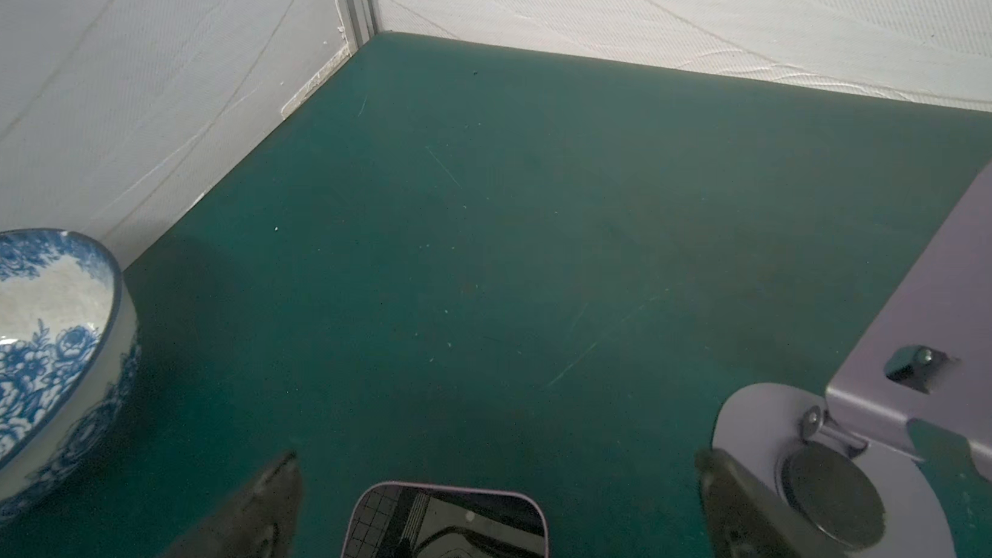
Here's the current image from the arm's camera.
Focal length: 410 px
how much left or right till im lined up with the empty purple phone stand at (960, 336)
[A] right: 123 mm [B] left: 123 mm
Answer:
[A] right: 123 mm
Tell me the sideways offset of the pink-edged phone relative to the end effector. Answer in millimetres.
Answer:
left: 19 mm
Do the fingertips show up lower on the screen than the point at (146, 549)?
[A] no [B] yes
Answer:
[A] no
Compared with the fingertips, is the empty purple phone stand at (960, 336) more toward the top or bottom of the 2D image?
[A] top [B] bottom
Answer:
[A] top
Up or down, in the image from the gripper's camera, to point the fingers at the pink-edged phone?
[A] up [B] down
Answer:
[B] down
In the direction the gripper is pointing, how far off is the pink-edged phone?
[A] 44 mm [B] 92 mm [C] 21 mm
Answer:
[C] 21 mm
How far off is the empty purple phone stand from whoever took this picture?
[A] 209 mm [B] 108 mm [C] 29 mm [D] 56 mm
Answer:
[B] 108 mm
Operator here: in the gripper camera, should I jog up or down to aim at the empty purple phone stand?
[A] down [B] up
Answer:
[B] up
